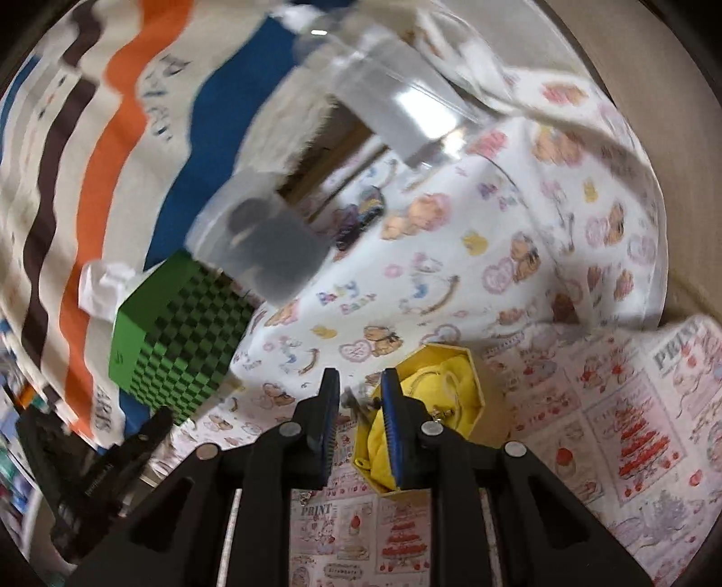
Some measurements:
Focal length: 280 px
Out of pixel 380,483 and pixel 317,183, closest to the camera is pixel 380,483.
Straight-line distance, pixel 380,483 to pixel 363,517: 0.06 metres.
Between pixel 251,405 and pixel 317,183, the distance is 0.25 metres.
The distance of pixel 447,463 from pixel 461,305 is about 0.14 metres.
From where the picture was taken, pixel 461,305 is about 0.19 metres away.
